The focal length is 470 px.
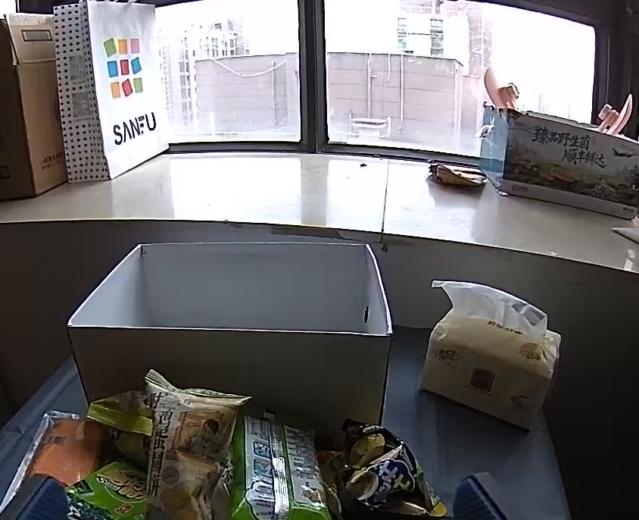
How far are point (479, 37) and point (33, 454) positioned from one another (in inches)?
45.08

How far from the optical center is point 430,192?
30.79 inches

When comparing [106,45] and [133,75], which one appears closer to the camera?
[106,45]

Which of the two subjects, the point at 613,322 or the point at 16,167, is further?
the point at 16,167

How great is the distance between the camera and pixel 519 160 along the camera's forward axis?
2.601 feet

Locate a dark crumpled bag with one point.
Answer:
(381, 477)

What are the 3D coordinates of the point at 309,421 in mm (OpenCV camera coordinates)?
(-8, 145, 405)

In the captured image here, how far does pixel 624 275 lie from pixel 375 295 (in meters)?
0.358

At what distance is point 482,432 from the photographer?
429 mm

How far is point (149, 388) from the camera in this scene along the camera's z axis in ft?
1.012

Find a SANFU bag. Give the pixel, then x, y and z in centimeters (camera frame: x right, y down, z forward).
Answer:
(120, 86), at (-41.6, -40.1, 91.2)

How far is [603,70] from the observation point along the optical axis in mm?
899

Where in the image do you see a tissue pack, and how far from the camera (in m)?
(488, 364), 0.439 m

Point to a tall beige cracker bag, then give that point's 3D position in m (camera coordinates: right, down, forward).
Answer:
(181,495), at (-0.085, 0.146, 0.255)

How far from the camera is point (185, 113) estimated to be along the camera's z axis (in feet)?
3.795

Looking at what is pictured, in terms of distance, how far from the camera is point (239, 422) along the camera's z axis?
358 millimetres

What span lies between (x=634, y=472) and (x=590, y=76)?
2.876ft

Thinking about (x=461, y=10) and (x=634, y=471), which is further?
(x=461, y=10)

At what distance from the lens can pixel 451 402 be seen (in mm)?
473

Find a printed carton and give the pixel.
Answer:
(567, 163)

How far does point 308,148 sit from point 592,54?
2.513 ft

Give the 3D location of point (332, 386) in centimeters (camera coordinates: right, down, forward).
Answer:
(1.2, 10.8, 38.9)
